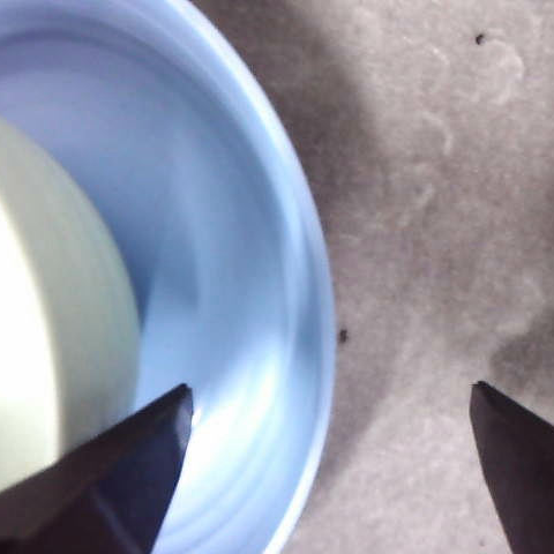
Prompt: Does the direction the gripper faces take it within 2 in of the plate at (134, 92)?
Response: No

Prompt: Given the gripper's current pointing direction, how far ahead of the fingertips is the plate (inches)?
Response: About 2.2 in

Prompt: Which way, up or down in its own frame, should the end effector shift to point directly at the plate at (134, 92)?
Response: Up

